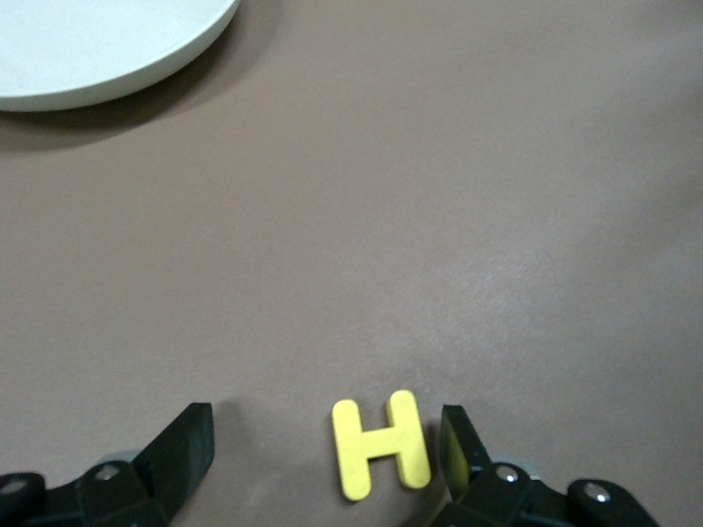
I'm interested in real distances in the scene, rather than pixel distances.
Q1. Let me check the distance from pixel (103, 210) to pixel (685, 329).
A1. 24.9 centimeters.

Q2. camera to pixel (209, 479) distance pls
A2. 14.1 centimeters.

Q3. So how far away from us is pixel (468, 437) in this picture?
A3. 12.8 centimeters.

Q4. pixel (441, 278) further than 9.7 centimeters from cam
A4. Yes.

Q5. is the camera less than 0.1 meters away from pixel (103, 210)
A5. No.

